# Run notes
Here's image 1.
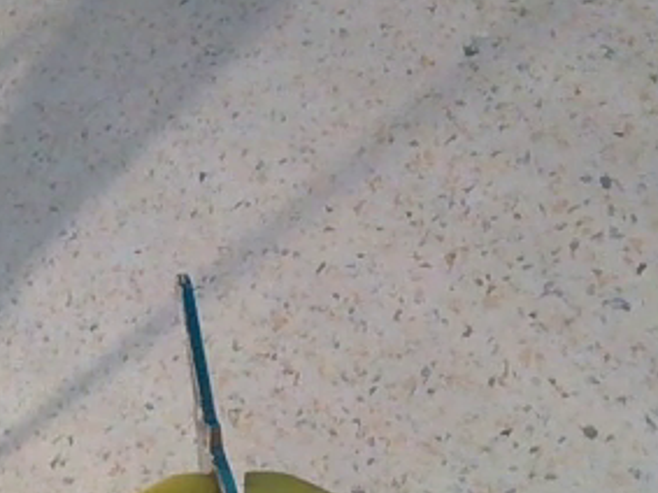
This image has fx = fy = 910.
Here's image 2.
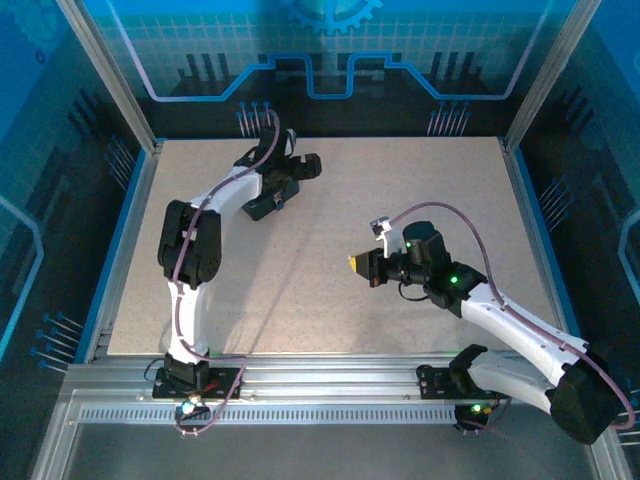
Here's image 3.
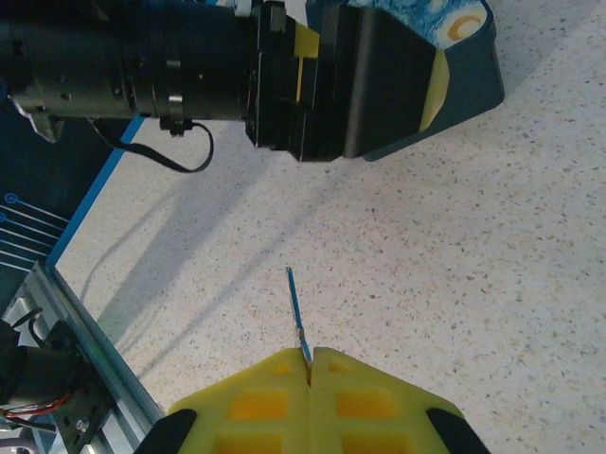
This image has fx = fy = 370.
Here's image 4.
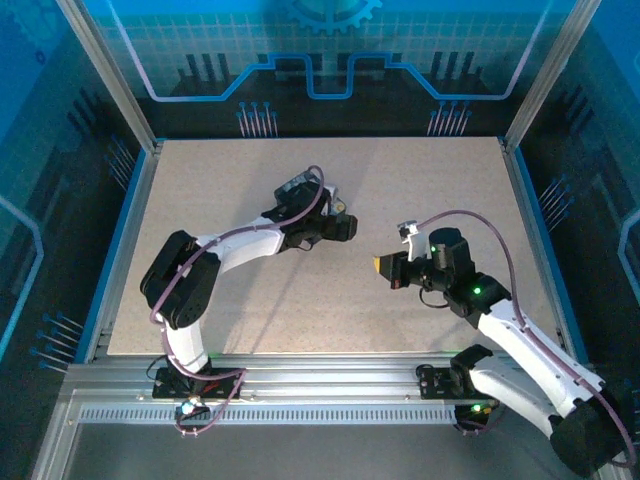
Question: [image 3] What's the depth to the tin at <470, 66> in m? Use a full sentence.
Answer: The camera's distance to the tin at <470, 66> comes out to 0.250 meters.

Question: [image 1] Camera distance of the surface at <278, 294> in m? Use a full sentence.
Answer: The range from the camera to the surface at <278, 294> is 0.326 meters.

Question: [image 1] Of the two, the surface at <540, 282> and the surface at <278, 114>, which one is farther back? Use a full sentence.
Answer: Of the surface at <540, 282> and the surface at <278, 114>, the one sitting further away is the surface at <278, 114>.

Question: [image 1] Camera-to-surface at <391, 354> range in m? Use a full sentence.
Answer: The depth at the surface at <391, 354> is 0.296 meters.

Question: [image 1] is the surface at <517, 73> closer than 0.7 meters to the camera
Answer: Yes.

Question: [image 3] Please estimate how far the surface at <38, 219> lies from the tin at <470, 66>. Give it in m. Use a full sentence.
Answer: The distance from the surface at <38, 219> to the tin at <470, 66> is 0.729 meters.

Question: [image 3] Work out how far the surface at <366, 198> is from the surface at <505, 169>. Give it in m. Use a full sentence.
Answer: The distance of the surface at <366, 198> from the surface at <505, 169> is about 0.108 meters.

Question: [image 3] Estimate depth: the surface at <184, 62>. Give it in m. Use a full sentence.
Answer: The distance between the lens and the surface at <184, 62> is 0.168 meters.

